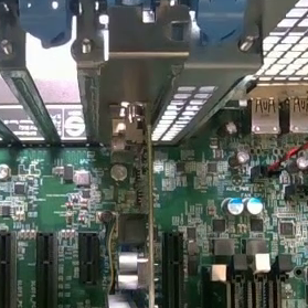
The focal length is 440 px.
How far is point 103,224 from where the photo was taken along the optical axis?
0.214 m

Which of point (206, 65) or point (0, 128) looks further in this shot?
point (0, 128)

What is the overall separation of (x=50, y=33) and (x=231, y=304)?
155 millimetres

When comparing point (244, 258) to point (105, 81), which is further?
point (244, 258)

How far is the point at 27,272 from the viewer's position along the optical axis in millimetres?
205

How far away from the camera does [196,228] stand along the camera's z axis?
0.718ft

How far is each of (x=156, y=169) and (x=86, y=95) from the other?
0.092 m

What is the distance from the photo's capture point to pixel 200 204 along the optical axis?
0.221 metres

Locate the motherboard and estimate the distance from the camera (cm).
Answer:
(69,196), 21.4 cm

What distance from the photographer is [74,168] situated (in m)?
0.217

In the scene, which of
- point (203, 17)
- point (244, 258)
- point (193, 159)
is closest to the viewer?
point (203, 17)

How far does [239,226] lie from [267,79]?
0.073m

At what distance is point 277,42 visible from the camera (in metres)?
0.154

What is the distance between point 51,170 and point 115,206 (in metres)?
0.037

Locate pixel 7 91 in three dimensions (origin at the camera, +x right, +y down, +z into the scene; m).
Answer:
(-0.046, -0.020, 0.134)

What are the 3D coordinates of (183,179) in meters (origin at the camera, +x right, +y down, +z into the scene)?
(0.015, 0.013, 0.222)

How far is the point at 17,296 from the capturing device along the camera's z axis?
0.664 ft

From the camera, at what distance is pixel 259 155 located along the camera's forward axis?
0.227 m

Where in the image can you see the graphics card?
(148, 196)
